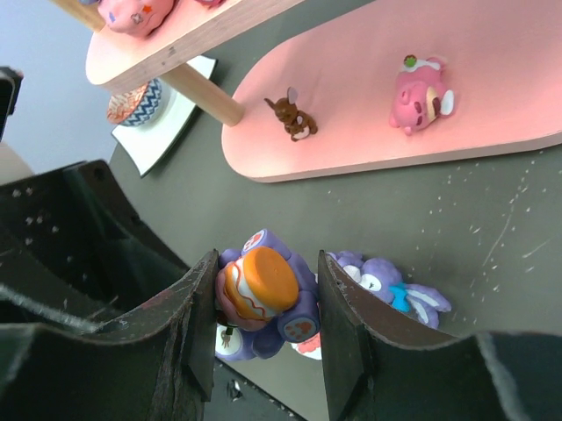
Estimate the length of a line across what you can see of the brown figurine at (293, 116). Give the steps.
True size: about 4.3 cm
Edges: (282, 98), (306, 137)
Size in the image = sqrt((306 - 282)^2 + (137 - 98)^2) = 46 px
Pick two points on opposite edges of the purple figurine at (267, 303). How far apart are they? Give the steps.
True size: about 5.1 cm
Edges: (267, 230), (267, 357)
Size in the image = 357 - 230 = 127 px
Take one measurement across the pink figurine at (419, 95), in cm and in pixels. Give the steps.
True size: about 4.2 cm
Edges: (396, 91), (453, 102)
Size in the image = sqrt((453 - 396)^2 + (102 - 91)^2) = 58 px
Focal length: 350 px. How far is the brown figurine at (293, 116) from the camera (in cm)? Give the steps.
Depth = focal length * true size / size in the image = 350 * 4.3 / 46 = 32.7 cm
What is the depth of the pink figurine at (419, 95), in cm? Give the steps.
Depth = focal length * true size / size in the image = 350 * 4.2 / 58 = 25.3 cm
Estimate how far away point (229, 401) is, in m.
0.322
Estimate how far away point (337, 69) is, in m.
0.336
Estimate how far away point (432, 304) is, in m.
0.220
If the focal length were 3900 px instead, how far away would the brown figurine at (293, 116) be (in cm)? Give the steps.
Depth = focal length * true size / size in the image = 3900 * 4.3 / 46 = 364.6 cm
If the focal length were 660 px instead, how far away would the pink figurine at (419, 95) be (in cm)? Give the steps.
Depth = focal length * true size / size in the image = 660 * 4.2 / 58 = 47.8 cm
